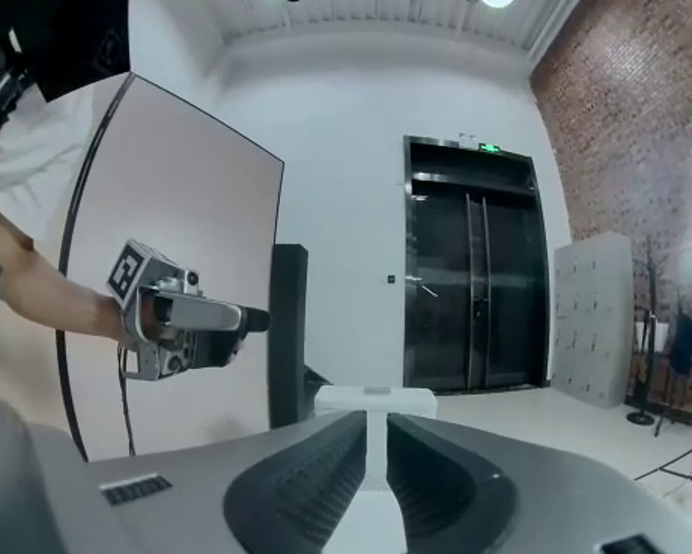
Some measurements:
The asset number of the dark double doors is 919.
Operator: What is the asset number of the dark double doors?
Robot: 919
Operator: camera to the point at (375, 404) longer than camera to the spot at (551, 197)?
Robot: No
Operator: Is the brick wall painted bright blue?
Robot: No, it isn't
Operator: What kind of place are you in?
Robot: An indoor room with white walls
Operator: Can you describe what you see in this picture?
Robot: A person's arm with a handheld gripper device reaches in from the left, in a room with dark double doors, a pale locker-like cabinet and a brick wall, with dark gripper fingers holding a white object in the foreground.
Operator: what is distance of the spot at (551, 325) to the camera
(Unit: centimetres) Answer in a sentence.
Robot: The spot at (551, 325) lies at roughly 216 cm from the camera.
